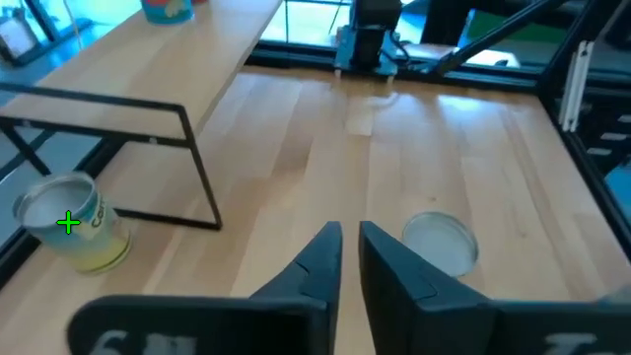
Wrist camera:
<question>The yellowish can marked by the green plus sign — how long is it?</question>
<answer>11.2cm</answer>
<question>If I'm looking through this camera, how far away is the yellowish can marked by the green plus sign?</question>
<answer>29.1cm</answer>
